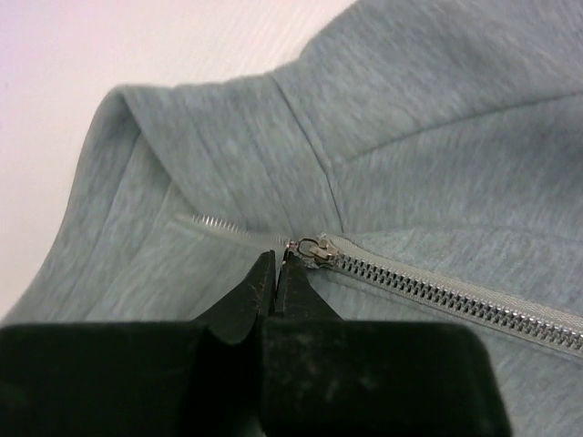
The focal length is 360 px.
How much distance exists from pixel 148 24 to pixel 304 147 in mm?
122

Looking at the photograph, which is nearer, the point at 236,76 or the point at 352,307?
the point at 352,307

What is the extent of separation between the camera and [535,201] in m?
0.158

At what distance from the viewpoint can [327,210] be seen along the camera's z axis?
0.527 feet

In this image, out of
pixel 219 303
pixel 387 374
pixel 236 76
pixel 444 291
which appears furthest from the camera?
pixel 236 76

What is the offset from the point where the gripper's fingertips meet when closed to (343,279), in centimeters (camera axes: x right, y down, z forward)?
(2.9, 0.8, 1.1)

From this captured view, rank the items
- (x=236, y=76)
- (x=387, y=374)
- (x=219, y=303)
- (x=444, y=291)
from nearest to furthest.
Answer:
(x=387, y=374)
(x=219, y=303)
(x=444, y=291)
(x=236, y=76)

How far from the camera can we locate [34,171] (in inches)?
7.95

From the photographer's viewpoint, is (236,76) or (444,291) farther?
(236,76)

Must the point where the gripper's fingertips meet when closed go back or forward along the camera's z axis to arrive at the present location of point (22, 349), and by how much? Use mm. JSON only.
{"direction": "back", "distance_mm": 116}

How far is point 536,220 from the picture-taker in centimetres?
15.8

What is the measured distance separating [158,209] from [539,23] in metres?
0.194

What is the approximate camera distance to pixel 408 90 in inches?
6.37

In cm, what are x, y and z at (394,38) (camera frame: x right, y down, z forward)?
(4.6, -8.3, 16.4)

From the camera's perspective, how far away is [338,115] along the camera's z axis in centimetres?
16.2

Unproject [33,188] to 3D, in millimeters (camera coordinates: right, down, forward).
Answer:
(-150, -18, 202)

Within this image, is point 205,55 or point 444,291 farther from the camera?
point 205,55

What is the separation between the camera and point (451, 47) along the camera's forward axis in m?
0.158

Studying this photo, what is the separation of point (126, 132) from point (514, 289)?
0.640 feet

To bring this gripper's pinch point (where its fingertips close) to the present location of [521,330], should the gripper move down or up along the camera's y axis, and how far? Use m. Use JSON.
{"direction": "down", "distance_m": 0.030}

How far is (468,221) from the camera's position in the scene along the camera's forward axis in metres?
0.160

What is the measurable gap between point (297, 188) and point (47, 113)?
155mm

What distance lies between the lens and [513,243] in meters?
0.156

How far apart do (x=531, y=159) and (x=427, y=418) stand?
16.4 centimetres

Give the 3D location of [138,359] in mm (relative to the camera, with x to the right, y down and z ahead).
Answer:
(-14, 13, 32)

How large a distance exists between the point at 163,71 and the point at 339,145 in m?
0.112

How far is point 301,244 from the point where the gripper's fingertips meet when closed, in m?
0.015
